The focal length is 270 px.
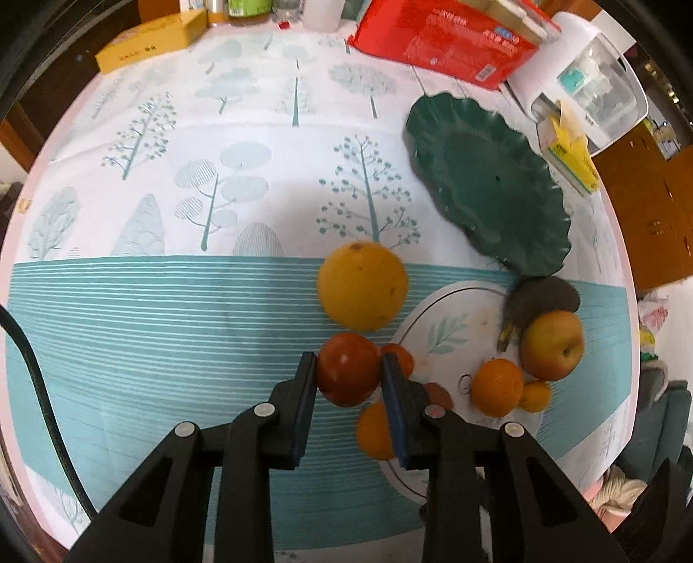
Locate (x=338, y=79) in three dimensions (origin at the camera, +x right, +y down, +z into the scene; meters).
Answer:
(-0.007, -0.250, 0.237)

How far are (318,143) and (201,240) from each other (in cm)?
12.9

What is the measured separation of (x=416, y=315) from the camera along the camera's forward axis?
19.3 centimetres

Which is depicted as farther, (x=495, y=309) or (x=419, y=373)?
(x=495, y=309)

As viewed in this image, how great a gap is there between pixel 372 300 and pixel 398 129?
0.658ft

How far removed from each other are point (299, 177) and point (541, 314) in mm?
241

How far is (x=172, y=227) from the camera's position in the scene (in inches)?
6.49

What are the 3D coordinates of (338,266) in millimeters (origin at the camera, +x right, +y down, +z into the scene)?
(-4, -15, 143)

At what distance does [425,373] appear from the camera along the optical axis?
18.6 cm

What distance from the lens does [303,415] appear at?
0.080m

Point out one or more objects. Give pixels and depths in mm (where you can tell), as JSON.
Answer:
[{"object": "red tomato", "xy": [348, 368], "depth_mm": 108}, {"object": "big yellow orange", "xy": [361, 285], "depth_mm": 139}, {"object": "red package", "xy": [441, 34]}, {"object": "tree-patterned cloth", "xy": [173, 173], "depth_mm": 172}, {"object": "white appliance", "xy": [594, 82]}, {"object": "green scalloped dish", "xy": [489, 182], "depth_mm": 241}]

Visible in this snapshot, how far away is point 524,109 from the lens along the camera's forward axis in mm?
333

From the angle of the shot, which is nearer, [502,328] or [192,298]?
[192,298]

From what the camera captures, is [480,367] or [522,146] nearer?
[480,367]

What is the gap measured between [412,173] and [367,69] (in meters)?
0.186

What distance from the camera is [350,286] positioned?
139 mm

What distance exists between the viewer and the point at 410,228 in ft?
0.684

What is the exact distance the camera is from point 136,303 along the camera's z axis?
14.8cm
